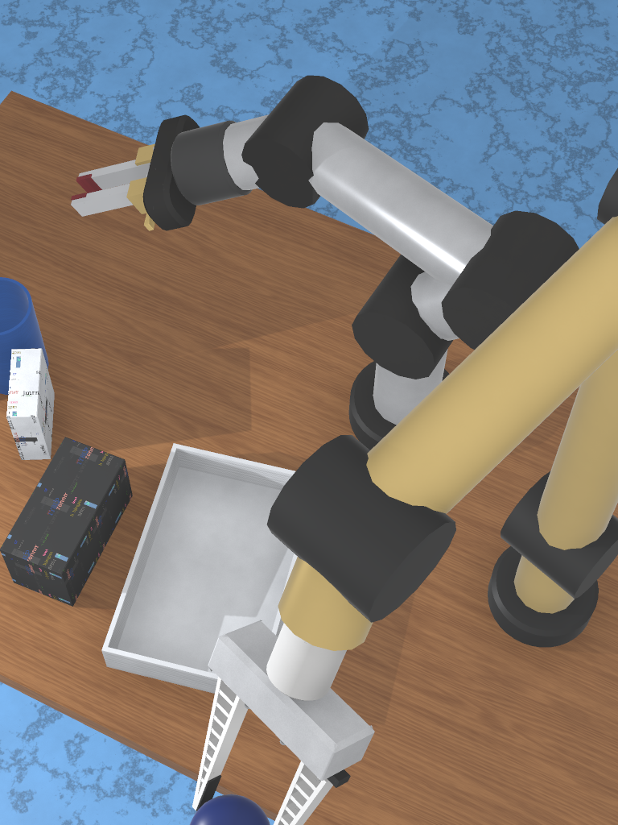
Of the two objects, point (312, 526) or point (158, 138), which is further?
point (158, 138)

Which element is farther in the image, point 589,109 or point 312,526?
point 589,109

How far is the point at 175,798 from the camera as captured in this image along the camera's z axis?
1.844 m

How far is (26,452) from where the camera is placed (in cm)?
134.1

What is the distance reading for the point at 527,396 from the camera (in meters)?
0.771

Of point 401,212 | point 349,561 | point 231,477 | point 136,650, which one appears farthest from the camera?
point 231,477

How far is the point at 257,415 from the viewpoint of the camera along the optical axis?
4.539 ft

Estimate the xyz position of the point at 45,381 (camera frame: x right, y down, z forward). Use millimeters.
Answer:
(-254, -30, 1337)

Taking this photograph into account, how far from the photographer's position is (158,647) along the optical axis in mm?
1255

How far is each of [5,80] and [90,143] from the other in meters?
1.024

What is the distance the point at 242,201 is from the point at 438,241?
0.434 meters

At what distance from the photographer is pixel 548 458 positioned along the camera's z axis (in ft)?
4.471

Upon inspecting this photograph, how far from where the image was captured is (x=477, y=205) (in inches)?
93.02

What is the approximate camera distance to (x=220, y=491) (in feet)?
4.383

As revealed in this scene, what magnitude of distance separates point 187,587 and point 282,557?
9.2 centimetres

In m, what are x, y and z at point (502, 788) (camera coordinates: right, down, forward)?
(0.167, 0.324, 1.197)

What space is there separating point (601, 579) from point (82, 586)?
0.483m
